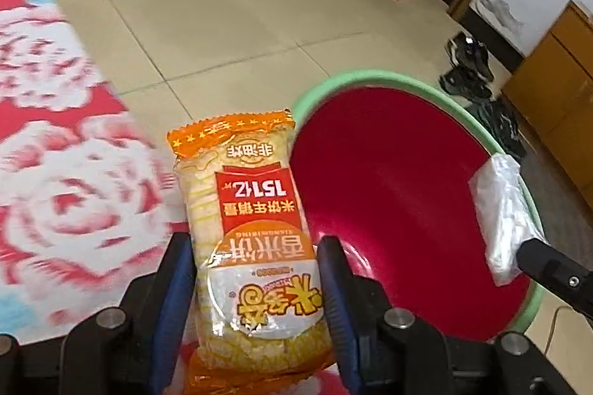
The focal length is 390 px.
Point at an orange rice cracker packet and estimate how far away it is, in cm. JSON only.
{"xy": [250, 233], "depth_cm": 11.4}
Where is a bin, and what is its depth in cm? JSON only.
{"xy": [393, 182], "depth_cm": 41.8}
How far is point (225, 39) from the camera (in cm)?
120.1
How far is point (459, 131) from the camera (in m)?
0.339
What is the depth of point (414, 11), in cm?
186.8
